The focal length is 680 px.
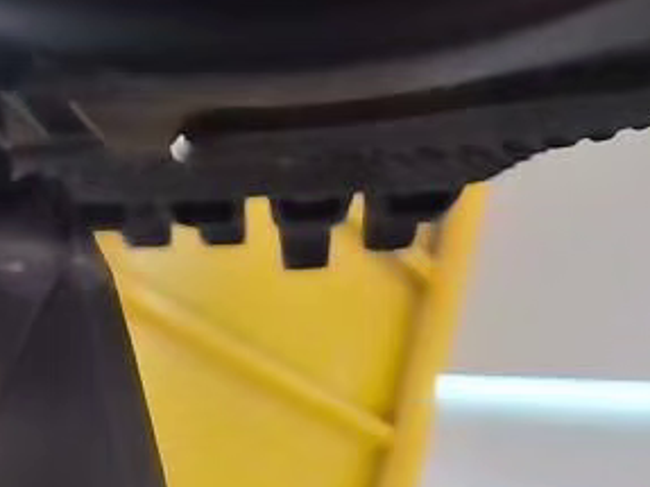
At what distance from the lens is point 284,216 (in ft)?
0.345

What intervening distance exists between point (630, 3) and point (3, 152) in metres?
0.056

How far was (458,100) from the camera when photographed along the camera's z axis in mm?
74

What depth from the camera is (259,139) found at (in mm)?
74

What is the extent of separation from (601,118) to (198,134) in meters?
0.042

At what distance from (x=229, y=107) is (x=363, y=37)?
0.047 feet

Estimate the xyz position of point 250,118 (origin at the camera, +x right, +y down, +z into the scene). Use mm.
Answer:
(-8, -13, 71)

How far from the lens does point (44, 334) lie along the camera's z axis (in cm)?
6.0

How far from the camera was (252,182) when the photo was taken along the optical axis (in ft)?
0.280

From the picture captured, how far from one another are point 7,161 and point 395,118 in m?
0.040

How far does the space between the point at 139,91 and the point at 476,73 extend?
3.0 cm

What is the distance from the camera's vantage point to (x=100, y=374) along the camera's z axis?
66 mm

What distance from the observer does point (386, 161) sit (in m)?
0.084

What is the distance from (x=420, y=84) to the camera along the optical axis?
65mm

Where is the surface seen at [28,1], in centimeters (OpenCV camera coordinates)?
(-2.2, -1.8, 5.0)

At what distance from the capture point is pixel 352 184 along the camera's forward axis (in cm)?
8.9

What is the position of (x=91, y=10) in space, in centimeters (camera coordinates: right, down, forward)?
(-1.8, -1.8, 5.2)
